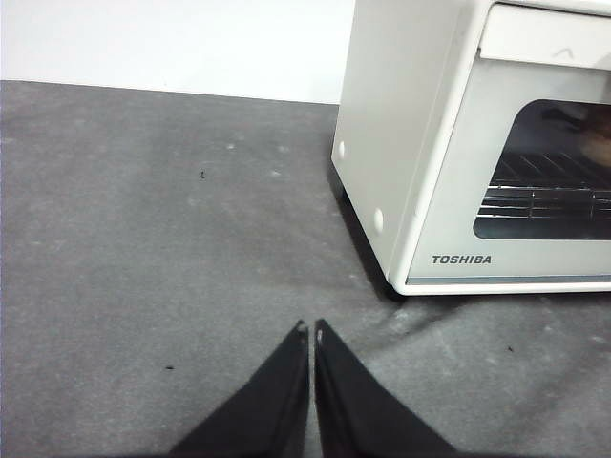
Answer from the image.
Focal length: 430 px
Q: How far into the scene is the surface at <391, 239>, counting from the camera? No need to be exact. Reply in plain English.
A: Seen from the camera, the surface at <391, 239> lies at a depth of 28 centimeters.
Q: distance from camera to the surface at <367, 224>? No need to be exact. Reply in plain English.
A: The estimated depth of the surface at <367, 224> from the camera is 33 centimeters.
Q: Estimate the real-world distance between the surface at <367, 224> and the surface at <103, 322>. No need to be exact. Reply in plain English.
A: The distance separating the surface at <367, 224> and the surface at <103, 322> is roughly 19 centimeters.
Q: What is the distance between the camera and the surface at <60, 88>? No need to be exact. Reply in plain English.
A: The surface at <60, 88> has a depth from the camera of 62 centimeters.
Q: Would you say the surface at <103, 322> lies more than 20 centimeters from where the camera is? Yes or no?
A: Yes
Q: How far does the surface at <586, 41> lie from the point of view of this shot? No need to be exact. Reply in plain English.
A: Measured from the camera, the surface at <586, 41> is 21 centimeters away.
